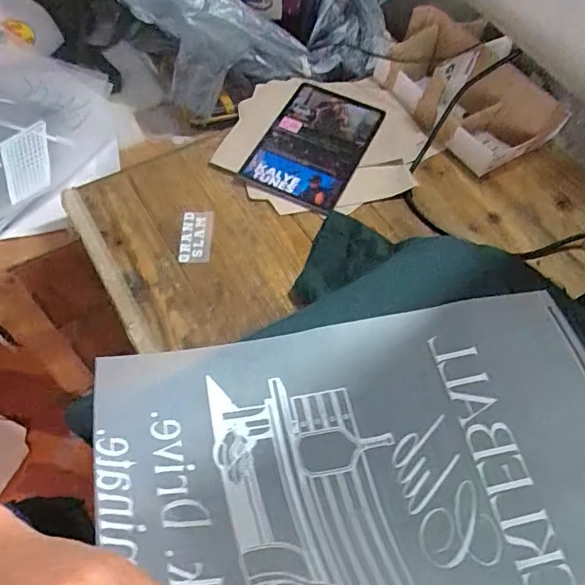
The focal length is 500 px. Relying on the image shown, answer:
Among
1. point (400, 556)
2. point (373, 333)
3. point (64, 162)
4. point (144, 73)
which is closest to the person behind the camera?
point (400, 556)

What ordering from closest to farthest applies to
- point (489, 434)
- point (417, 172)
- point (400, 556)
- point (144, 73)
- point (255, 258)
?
point (400, 556) → point (489, 434) → point (255, 258) → point (417, 172) → point (144, 73)

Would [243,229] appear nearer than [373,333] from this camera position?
No

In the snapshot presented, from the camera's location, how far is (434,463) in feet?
1.530

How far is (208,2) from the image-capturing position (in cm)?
82.9

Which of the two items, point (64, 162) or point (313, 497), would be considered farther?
point (64, 162)

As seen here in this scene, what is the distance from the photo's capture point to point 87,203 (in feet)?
2.591

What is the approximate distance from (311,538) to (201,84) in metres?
0.763

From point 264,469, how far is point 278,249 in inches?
14.80

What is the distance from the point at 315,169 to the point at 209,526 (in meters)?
0.573

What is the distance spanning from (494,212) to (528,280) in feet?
0.795

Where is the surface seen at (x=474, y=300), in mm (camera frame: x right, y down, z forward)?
(201, 9, 552)

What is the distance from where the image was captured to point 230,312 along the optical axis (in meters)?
0.688

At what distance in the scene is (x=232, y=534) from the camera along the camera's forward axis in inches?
14.98

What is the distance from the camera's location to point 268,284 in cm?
70.6

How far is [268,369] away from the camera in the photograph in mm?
503

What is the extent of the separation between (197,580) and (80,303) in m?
0.716

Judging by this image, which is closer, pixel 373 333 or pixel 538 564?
pixel 538 564

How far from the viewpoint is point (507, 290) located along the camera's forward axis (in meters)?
0.565

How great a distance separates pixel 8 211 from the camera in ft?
2.571

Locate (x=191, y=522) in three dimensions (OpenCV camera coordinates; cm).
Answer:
(-7.7, 17.5, 38.1)

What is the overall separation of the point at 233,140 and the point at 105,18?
0.584 m

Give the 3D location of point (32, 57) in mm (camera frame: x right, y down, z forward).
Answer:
(-504, -457, 962)
